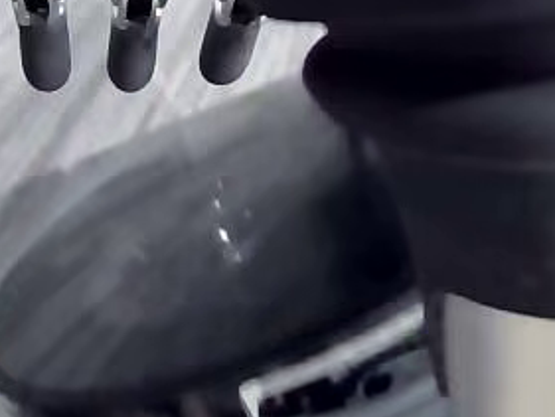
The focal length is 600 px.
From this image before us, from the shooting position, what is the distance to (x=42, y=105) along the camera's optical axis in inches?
31.42

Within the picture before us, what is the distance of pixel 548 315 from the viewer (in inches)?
2.98

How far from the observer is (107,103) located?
35.70 inches

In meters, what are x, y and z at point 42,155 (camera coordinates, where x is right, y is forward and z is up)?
(-0.326, 0.784, 0.073)

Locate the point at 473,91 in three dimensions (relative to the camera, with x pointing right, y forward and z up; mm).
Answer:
(17, 58, 11)

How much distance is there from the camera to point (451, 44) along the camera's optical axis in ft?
0.185

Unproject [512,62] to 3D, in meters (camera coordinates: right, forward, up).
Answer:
(0.020, 0.056, 0.013)

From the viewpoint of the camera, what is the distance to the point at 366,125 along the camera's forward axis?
0.067 metres

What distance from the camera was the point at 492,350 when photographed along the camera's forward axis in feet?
0.275

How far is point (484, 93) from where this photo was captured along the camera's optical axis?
0.057 metres

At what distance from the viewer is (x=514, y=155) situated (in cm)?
6.1

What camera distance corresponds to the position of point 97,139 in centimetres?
87.4
